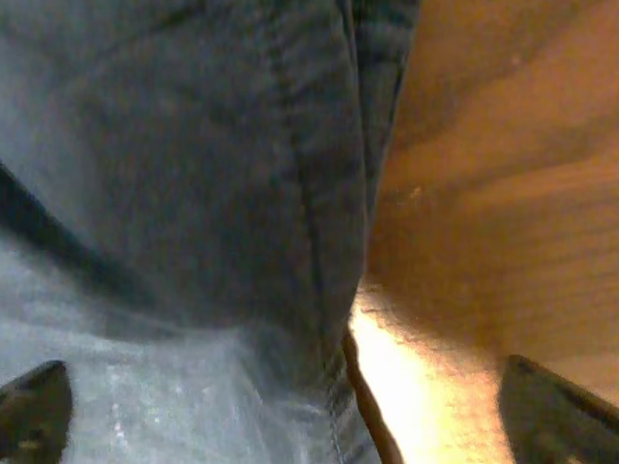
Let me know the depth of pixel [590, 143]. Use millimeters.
Approximately 89 millimeters.
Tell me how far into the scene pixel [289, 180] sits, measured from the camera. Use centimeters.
Approximately 9.7 centimeters.
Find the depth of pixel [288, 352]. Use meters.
Approximately 0.107 meters.
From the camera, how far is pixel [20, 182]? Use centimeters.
Approximately 10.4 centimeters.
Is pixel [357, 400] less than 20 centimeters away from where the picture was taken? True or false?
True.
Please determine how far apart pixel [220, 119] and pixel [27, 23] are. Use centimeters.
Approximately 4.8 centimeters.
